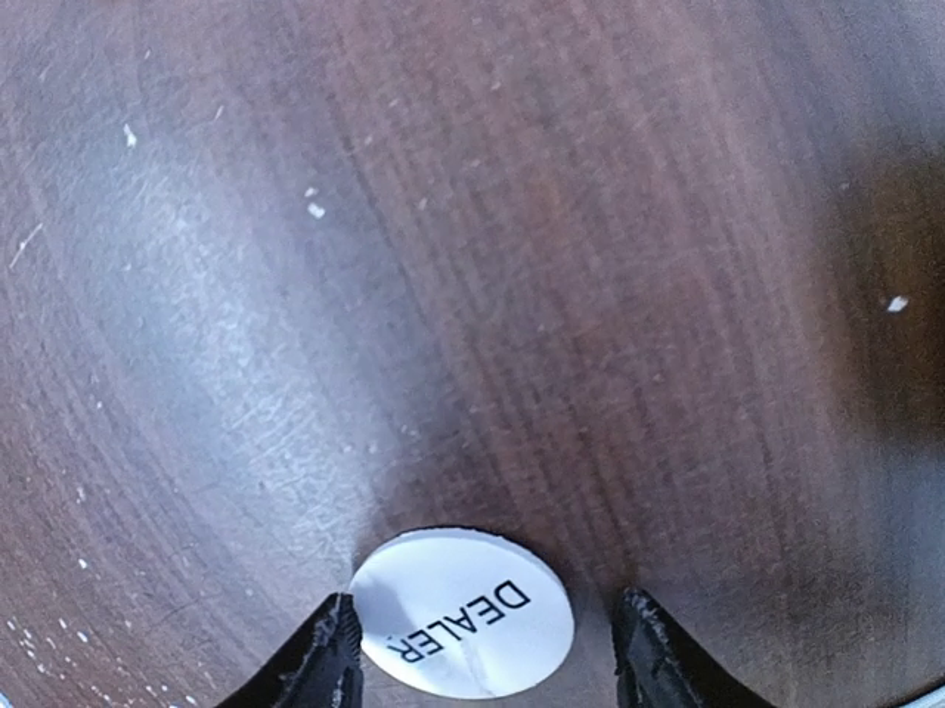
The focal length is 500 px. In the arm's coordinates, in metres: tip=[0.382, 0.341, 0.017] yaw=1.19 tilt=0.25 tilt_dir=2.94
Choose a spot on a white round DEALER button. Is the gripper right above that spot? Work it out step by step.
White round DEALER button: pixel (467, 618)
Where the gripper would land: (488, 618)
Offset right in the image ≈ -0.004 m
Offset up in the image ≈ 0.001 m
Image right, in the arm's axes = (cos(yaw), sin(yaw)) = (cos(1.19), sin(1.19)) = (0.372, 0.928)
Image up, in the arm's axes = (-sin(yaw), cos(yaw)) = (-0.928, 0.372)
Move = offset right · image right + offset up · image up = -0.004 · (0.372, 0.928) + 0.001 · (-0.928, 0.372) = (-0.002, -0.003) m
New position = tip + move = (0.382, 0.341) + (-0.002, -0.003) = (0.380, 0.338) m
Distance to move = √((-0.002)² + (-0.003)²) = 0.004 m
Lined up (within 0.02 m)? 0.004 < 0.02, so yes
